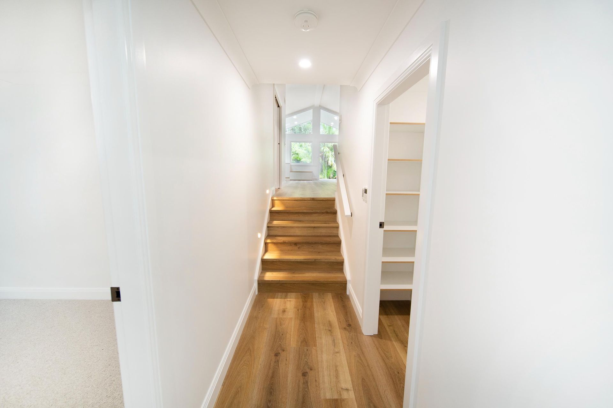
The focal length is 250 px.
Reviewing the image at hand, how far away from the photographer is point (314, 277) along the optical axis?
3078 mm

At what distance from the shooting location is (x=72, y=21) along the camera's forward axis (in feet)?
7.20

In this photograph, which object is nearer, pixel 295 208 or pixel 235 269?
pixel 235 269

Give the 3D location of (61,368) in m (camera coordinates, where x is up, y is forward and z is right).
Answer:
(-1.13, 1.70, -1.69)

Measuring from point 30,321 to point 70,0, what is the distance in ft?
9.30

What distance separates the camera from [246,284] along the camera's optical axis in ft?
8.35

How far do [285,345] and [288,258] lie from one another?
1213 mm

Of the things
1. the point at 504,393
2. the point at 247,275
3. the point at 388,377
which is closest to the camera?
the point at 504,393

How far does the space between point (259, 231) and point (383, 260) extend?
1.61m

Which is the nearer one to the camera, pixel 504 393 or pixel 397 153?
pixel 504 393

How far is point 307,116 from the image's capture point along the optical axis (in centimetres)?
1047

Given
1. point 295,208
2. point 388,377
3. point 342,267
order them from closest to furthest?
point 388,377 < point 342,267 < point 295,208

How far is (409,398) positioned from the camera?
1.29 metres

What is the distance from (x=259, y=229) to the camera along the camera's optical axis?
3.19m

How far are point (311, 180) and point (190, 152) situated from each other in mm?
9211

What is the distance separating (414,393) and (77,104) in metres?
3.54

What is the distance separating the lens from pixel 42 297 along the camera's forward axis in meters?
2.66

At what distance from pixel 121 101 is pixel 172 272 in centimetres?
69

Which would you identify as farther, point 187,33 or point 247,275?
point 247,275

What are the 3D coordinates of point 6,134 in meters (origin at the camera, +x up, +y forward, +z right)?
(0.66, 2.37, -2.87)

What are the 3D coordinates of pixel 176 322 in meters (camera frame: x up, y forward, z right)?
(-0.53, 1.11, -0.59)

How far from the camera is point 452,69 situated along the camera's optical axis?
3.16 ft

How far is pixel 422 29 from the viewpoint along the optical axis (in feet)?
3.94
